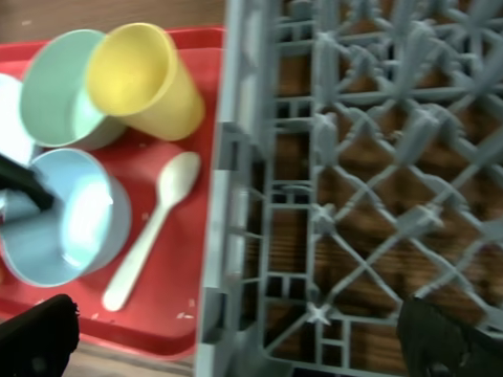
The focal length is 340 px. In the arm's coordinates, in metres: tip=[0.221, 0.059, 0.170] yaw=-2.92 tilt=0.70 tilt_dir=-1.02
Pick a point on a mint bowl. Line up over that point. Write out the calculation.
Mint bowl: pixel (62, 89)
Spot straight below the gripper: (298, 283)
Offset right in the image ~ -0.238 m
Offset up in the image ~ 0.194 m
Image right, in the arm's axes = (cos(yaw), sin(yaw)) = (cos(-2.92), sin(-2.92)) = (-0.976, -0.220)
Image up, in the arm's axes = (-sin(yaw), cos(yaw)) = (0.220, -0.976)
Move = offset right * image right + offset up * image up = -0.238 * (-0.976, -0.220) + 0.194 * (0.220, -0.976) = (0.275, -0.137) m
Target = tip + move = (0.221, 0.059) + (0.275, -0.137) = (0.496, -0.078) m
Length of the move = sqrt(0.275**2 + (-0.137)**2) = 0.307 m
Lined up before the move (within 0.02 m)? 0.307 >= 0.02, so no
